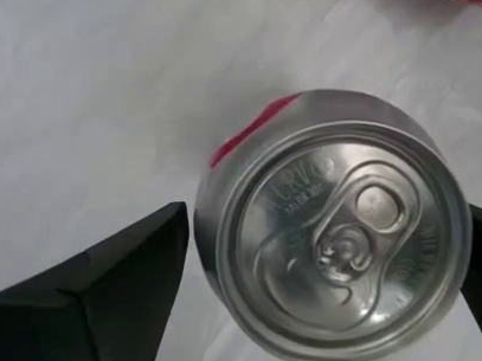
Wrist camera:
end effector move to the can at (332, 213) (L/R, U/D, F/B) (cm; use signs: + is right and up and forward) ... (0.1, 1.7, -2.3)
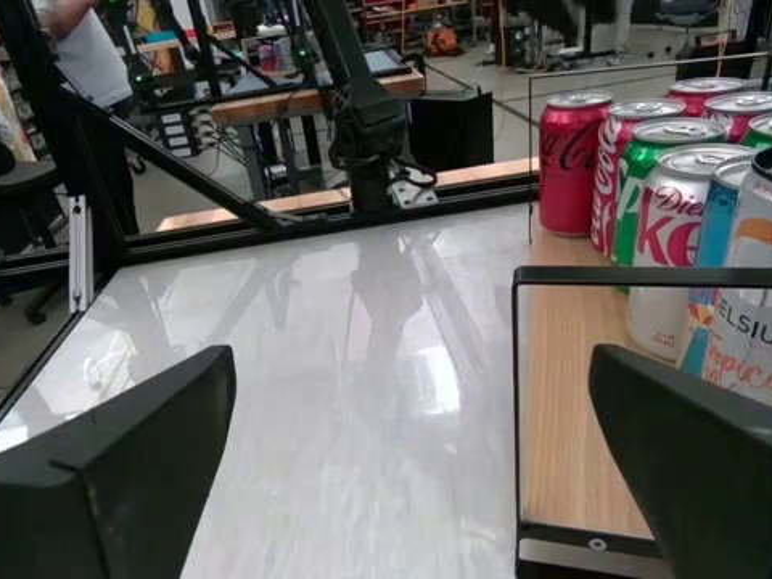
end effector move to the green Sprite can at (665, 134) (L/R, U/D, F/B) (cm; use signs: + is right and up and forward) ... (18.4, 3.1, 25.6)
